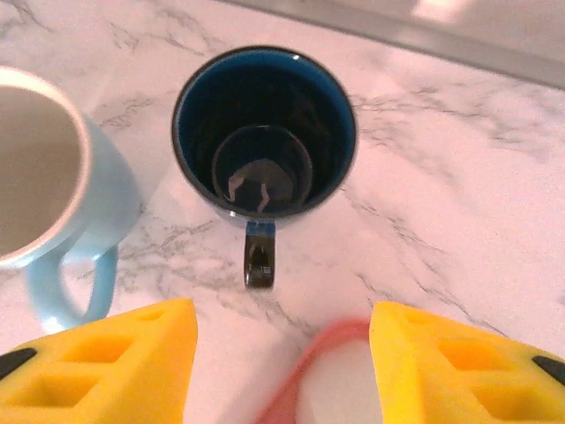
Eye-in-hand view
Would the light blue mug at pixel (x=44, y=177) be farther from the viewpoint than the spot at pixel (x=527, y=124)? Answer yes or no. No.
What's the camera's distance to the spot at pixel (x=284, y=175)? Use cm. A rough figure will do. The depth is 25 cm.
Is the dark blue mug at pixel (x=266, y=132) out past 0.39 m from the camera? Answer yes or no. No.
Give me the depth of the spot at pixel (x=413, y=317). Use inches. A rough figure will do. It's 3 in away.
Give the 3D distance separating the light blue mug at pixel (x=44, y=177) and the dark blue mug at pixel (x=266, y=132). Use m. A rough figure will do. Around 0.15 m.
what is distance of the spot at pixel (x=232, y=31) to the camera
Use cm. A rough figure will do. I'd say 27 cm.
